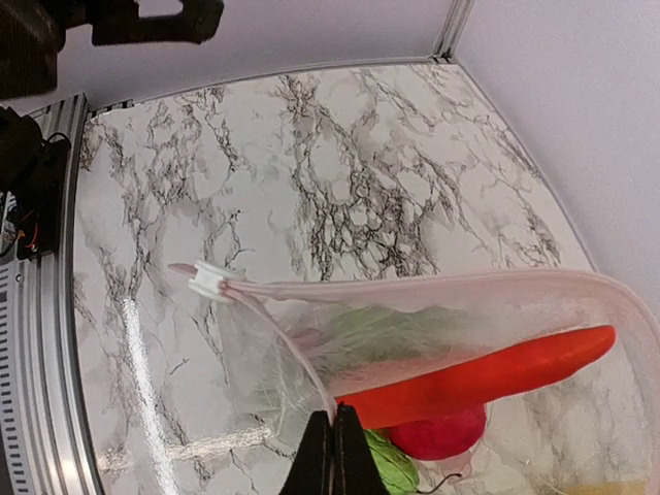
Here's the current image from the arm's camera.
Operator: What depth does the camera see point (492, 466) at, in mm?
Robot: About 313 mm.
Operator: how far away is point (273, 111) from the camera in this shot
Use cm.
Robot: About 50.6 cm.
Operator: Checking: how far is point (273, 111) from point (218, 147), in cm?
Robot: About 10.4 cm.
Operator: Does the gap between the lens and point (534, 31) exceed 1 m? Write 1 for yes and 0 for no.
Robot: 0
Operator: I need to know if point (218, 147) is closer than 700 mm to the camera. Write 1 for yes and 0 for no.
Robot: 1
